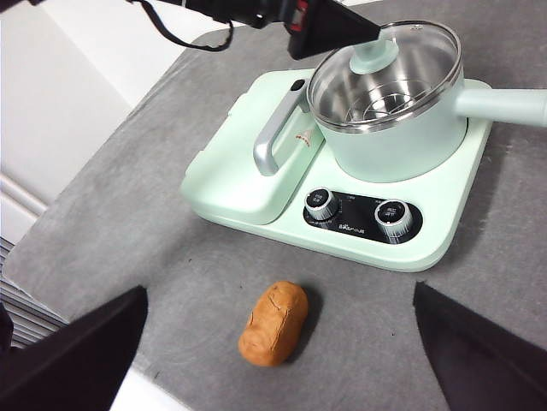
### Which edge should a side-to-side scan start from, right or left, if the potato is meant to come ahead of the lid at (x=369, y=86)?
Left

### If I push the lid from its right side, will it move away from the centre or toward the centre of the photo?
Toward the centre

